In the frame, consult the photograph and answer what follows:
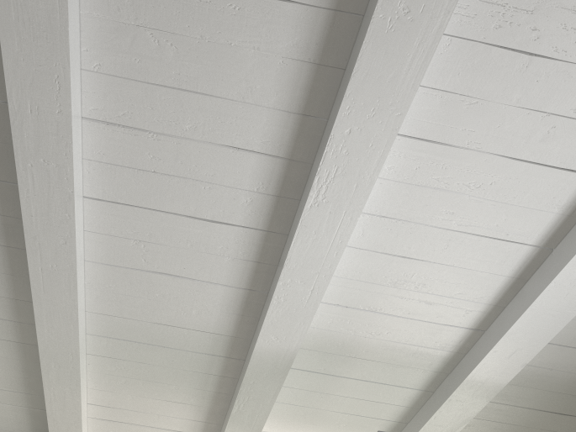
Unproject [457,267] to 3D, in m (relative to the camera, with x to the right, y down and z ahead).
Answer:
(0.58, 0.18, 2.55)

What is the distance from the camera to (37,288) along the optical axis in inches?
106

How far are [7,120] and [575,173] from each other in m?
1.66

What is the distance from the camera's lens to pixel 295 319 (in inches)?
107

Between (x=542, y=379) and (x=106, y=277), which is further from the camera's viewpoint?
(x=542, y=379)

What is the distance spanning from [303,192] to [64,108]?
2.47 feet

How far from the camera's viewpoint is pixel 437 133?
6.78 feet

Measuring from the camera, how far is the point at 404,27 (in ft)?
5.53

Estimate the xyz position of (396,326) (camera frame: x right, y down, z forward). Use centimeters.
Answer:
(42, 43, 289)

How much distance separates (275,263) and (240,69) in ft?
2.87

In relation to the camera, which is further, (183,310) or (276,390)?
(276,390)

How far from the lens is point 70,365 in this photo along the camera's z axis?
3161mm

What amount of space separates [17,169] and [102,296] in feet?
2.74

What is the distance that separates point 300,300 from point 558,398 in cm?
139

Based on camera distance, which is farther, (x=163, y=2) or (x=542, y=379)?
(x=542, y=379)

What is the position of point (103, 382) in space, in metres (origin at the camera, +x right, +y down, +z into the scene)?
(-0.86, 0.78, 3.49)

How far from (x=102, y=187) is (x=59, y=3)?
77 centimetres

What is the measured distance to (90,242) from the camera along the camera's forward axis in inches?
103

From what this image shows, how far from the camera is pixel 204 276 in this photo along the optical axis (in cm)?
272

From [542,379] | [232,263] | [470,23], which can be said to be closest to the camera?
[470,23]

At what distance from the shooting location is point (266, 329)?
2791 millimetres

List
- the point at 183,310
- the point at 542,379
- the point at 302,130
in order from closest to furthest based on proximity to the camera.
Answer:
1. the point at 302,130
2. the point at 183,310
3. the point at 542,379

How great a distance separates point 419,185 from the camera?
2242 mm
